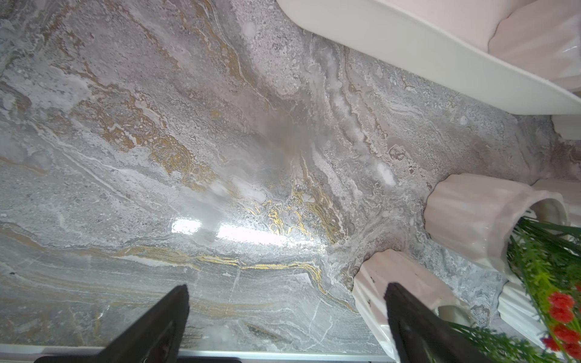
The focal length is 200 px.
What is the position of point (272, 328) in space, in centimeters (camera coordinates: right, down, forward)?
(-1.8, 16.6, 24.0)

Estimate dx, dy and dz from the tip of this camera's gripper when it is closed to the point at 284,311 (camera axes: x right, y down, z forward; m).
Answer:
(-0.004, 0.096, 0.144)

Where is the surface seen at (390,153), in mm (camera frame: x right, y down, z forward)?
(116, -27, 231)

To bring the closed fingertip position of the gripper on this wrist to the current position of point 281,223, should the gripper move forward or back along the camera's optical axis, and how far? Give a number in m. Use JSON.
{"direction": "forward", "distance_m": 0.123}

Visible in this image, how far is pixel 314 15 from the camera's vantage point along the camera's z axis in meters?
0.154

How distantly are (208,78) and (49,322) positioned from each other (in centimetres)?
25.7

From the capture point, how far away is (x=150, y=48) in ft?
0.549

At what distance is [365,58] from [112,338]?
36.7cm

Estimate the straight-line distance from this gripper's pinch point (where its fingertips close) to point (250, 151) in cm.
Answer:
13.3

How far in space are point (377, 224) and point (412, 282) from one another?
0.065m

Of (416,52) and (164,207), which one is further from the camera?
(164,207)

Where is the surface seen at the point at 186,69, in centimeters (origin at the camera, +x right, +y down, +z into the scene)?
(-8.7, -8.8, 17.5)

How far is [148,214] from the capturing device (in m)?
0.190

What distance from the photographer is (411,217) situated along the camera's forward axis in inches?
9.97

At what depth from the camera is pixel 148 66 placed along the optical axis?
0.169 m

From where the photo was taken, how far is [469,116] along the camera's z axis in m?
0.244

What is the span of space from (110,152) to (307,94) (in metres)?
0.182

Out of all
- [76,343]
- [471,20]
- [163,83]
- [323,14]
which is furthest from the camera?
[471,20]

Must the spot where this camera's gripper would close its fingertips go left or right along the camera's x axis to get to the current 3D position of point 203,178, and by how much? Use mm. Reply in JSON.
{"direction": "left", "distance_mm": 81}

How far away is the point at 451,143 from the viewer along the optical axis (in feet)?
0.805

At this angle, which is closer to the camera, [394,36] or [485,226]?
[394,36]

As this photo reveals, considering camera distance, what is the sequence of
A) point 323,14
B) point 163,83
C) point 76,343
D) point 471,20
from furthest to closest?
1. point 471,20
2. point 76,343
3. point 163,83
4. point 323,14

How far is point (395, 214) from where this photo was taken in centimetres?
24.7

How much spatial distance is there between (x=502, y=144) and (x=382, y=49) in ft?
0.726

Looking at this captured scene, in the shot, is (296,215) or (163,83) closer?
(163,83)

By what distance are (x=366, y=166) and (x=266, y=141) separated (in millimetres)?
114

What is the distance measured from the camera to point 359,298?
0.775 ft
